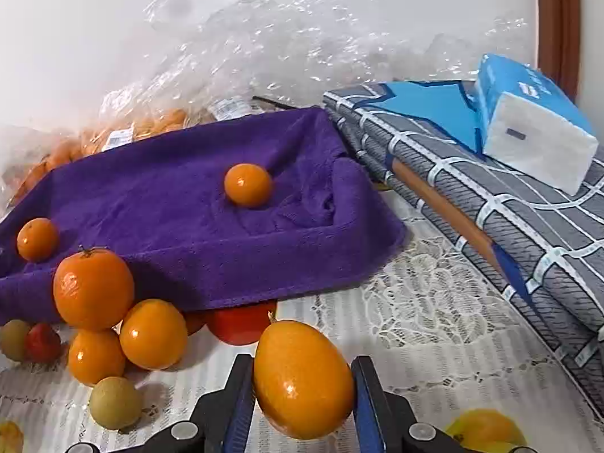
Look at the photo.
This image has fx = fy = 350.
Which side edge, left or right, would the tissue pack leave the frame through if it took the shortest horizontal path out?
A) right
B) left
A
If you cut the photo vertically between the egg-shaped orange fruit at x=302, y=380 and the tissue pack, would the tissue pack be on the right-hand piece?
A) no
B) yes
B
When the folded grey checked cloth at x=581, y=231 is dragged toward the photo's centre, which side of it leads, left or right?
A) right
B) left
B
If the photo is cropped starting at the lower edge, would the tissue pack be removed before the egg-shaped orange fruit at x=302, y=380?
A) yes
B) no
B
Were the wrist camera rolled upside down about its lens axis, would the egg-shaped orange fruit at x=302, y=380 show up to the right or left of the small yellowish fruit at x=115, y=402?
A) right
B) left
B
